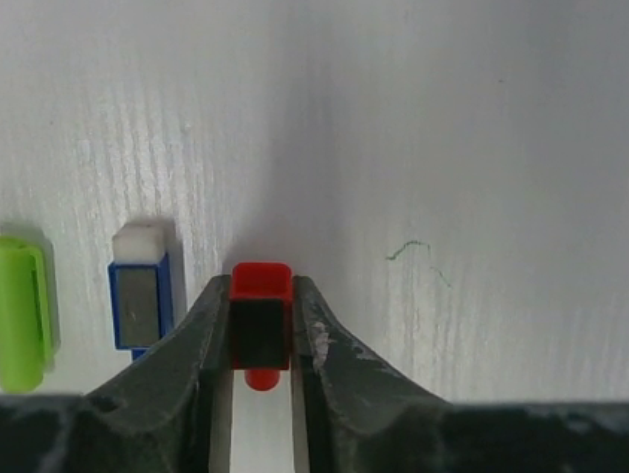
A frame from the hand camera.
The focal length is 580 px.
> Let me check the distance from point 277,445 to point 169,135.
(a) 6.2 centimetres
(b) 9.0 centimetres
b
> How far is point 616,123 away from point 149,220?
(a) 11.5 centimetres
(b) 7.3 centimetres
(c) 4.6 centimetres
a
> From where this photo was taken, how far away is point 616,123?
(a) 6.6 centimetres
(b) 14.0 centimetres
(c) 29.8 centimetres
b
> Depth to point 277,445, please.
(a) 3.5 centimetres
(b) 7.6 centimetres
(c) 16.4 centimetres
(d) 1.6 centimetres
c
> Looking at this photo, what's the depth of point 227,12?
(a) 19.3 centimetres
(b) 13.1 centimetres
b
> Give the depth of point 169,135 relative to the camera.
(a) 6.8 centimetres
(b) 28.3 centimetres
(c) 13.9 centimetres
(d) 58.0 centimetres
c
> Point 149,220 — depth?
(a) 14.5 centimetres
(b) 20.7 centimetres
a
